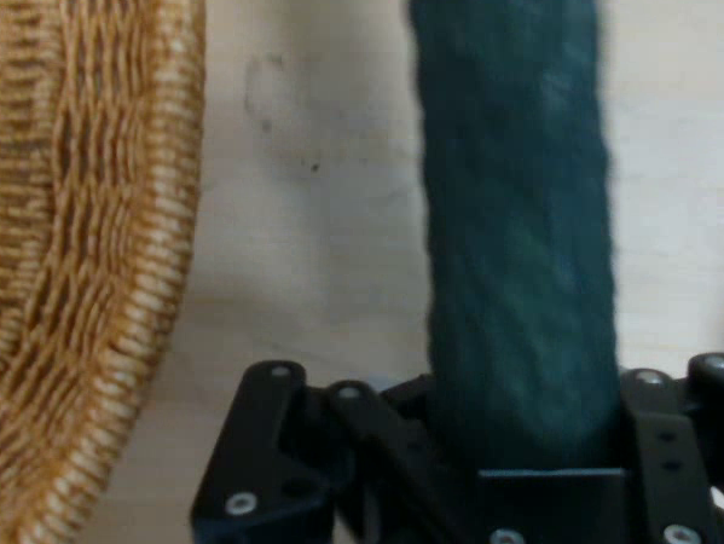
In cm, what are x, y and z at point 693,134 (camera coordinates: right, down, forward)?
(9.2, -3.8, 20.5)

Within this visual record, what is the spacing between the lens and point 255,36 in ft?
0.686

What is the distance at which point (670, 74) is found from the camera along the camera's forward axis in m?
0.206

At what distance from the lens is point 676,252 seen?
20.2cm

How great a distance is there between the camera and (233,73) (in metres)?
0.209

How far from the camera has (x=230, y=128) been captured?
0.208m

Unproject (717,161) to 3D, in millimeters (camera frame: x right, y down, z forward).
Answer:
(99, -31, 205)

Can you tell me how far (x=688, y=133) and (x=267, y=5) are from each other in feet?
0.405

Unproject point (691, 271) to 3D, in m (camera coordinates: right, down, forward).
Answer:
(0.091, 0.000, 0.202)

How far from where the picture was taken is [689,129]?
8.08 inches

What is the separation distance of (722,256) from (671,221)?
0.017 meters

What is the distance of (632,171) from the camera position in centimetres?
20.4

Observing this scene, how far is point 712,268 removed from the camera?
0.202 m

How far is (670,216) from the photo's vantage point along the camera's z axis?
0.203 meters
